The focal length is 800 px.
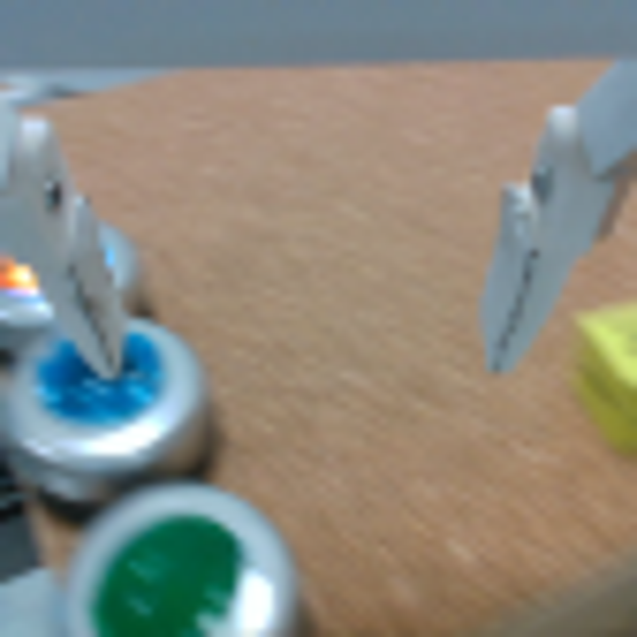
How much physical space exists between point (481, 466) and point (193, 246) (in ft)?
0.601

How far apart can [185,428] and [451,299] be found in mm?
138

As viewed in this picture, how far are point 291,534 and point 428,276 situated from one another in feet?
0.471

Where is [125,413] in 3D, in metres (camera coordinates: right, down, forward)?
(-0.067, 0.031, 0.267)

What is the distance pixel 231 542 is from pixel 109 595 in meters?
0.036

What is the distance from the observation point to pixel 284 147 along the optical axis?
45.3 centimetres

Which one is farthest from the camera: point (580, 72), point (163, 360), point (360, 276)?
point (580, 72)

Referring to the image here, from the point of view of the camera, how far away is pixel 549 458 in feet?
0.943

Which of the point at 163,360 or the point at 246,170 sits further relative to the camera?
the point at 246,170

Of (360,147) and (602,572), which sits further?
(360,147)

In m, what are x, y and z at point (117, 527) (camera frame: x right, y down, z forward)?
(-0.062, 0.062, 0.240)

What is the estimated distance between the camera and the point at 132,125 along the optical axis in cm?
48.0

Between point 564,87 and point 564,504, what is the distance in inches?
11.67

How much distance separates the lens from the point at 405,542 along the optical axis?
0.875 feet

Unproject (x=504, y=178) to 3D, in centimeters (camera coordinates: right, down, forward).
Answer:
(9.3, -7.4, 41.6)

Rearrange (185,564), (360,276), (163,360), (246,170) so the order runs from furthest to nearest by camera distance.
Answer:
(246,170) > (360,276) > (163,360) > (185,564)

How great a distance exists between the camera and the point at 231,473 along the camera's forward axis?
0.955ft

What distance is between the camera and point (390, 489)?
282mm

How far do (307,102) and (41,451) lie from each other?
30.0 cm

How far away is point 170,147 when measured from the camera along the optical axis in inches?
18.10

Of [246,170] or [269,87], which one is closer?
[246,170]

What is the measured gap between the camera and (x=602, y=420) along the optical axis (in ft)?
0.960

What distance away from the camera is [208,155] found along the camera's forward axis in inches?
17.76
